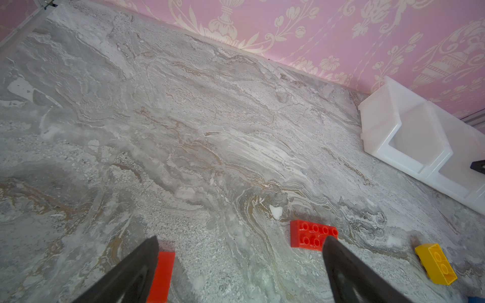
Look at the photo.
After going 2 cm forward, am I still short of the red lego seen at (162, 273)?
yes

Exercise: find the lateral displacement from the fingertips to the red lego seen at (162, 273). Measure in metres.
left: 0.075 m

